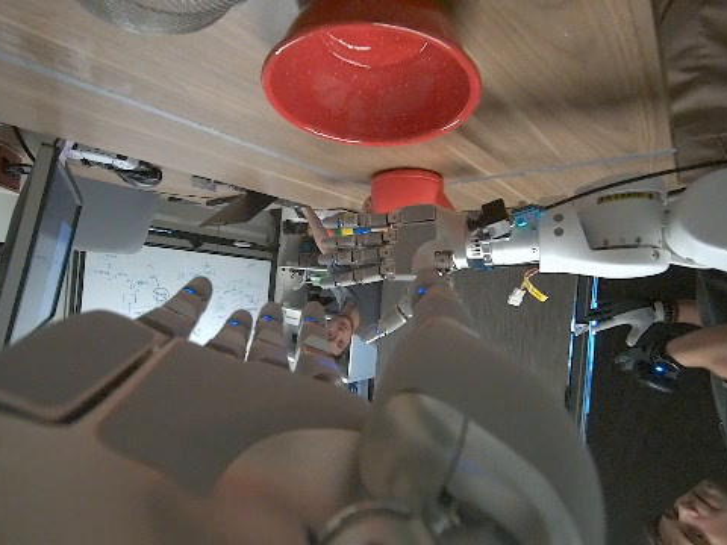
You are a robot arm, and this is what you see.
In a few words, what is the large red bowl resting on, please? A wooden tabletop
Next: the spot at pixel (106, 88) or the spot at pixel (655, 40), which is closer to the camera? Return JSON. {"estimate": "spot at pixel (655, 40)"}
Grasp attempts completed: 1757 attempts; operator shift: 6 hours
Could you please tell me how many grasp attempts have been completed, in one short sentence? 1757 grasp attempts have been completed.
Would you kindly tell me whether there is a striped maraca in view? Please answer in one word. No
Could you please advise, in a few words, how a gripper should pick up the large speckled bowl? Gently pinch it by the rim
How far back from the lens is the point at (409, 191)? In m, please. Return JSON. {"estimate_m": 0.582}
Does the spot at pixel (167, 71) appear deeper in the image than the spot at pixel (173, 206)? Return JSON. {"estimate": false}
